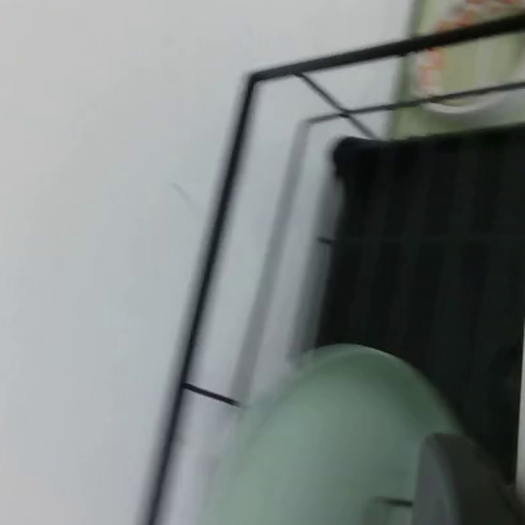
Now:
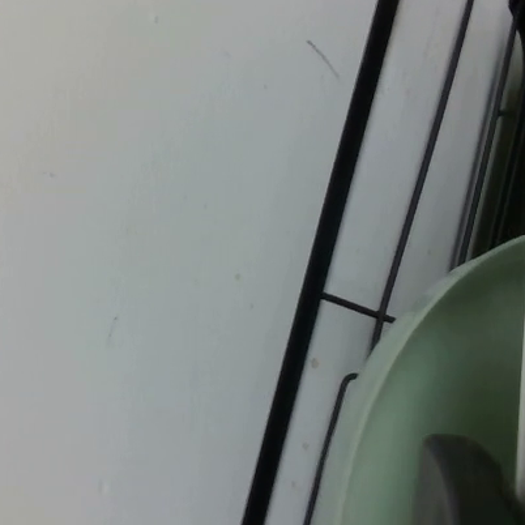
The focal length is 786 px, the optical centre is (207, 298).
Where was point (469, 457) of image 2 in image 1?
on the gripper
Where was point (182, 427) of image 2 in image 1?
[63, 483]
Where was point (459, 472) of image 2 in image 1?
on the gripper
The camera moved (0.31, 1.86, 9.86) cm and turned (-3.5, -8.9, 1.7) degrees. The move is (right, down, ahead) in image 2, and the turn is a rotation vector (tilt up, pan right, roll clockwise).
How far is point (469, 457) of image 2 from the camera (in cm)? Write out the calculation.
Same point in image 1: it moves with the camera, so can't triangulate
Depth ≈ 10.3 cm
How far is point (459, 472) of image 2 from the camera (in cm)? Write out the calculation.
Same point in image 1: it moves with the camera, so can't triangulate
Depth ≈ 9.9 cm
